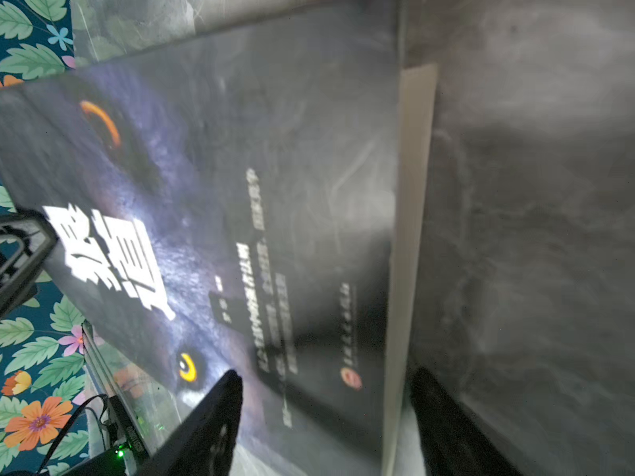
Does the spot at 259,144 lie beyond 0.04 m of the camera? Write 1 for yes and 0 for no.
1
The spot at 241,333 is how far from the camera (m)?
0.098 m
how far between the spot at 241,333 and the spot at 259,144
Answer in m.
0.064 m
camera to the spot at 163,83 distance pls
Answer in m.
0.072 m
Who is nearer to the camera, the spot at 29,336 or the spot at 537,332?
The spot at 537,332
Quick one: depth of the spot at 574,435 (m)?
0.069 m
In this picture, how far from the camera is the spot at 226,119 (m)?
0.066 m
